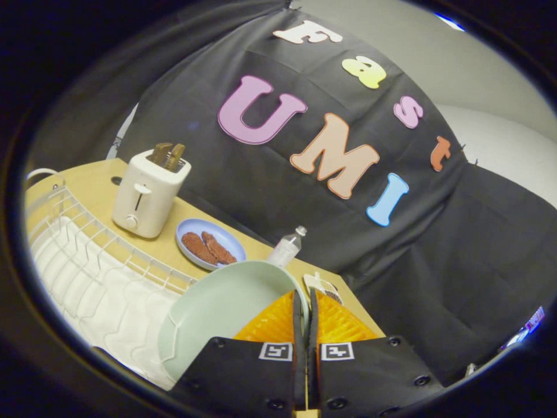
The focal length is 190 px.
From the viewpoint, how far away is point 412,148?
0.839 meters

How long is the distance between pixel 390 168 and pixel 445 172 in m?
0.556

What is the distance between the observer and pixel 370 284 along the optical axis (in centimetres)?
101.7

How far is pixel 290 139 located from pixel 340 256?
685mm

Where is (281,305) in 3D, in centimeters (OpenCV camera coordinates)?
(-0.1, 7.3, 11.1)

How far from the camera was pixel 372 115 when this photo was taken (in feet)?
2.512

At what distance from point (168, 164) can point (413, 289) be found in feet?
4.295

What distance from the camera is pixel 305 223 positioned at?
853 mm

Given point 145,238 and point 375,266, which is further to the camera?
point 375,266

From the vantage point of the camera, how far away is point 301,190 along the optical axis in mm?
814

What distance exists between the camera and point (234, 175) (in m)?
0.760

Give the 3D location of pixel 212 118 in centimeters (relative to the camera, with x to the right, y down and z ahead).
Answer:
(-29.0, -42.6, 67.4)

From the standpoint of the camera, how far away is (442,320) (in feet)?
1.810

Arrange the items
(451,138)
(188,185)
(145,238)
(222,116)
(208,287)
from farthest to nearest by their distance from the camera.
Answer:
(451,138)
(188,185)
(222,116)
(145,238)
(208,287)

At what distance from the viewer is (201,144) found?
70.1 cm

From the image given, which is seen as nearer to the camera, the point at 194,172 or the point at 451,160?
the point at 194,172

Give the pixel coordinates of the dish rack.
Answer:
(94, 261)

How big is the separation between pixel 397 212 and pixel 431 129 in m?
0.703
